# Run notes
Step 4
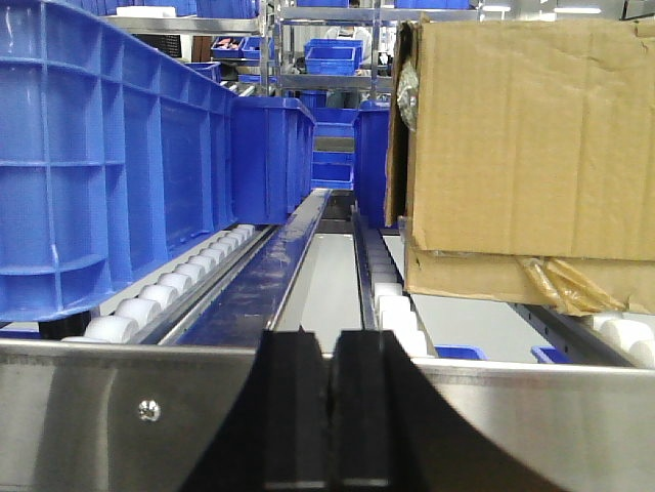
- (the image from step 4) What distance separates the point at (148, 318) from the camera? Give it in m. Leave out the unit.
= 0.308
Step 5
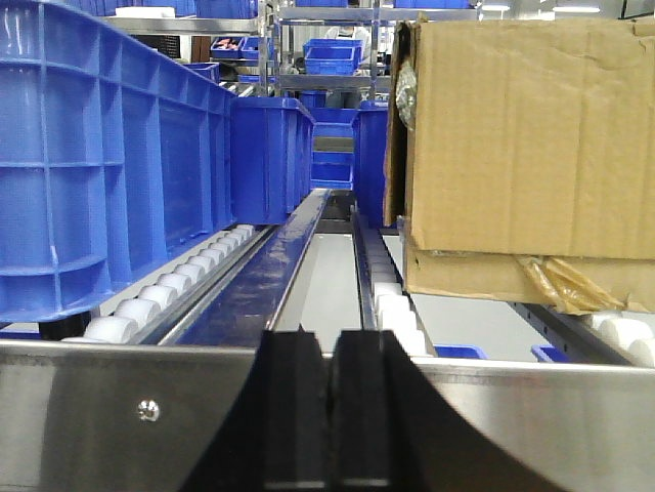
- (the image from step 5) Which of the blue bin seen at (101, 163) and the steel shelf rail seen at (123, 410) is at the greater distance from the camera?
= blue bin
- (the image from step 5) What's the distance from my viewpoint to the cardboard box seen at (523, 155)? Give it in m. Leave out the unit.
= 0.325
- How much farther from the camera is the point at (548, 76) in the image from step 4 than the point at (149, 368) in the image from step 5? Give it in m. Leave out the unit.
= 0.113
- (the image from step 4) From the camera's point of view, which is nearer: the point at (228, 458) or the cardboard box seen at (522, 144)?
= point at (228, 458)
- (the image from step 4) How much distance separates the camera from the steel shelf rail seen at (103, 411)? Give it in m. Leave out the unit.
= 0.213
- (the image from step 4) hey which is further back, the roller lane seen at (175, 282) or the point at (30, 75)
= roller lane seen at (175, 282)
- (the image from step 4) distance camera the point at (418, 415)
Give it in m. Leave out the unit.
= 0.079
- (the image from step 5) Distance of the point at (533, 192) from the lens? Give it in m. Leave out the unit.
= 0.357
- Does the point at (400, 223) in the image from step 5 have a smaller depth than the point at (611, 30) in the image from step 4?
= no
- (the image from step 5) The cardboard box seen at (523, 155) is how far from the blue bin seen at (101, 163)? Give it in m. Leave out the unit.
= 0.258
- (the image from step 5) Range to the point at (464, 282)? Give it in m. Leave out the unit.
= 0.376
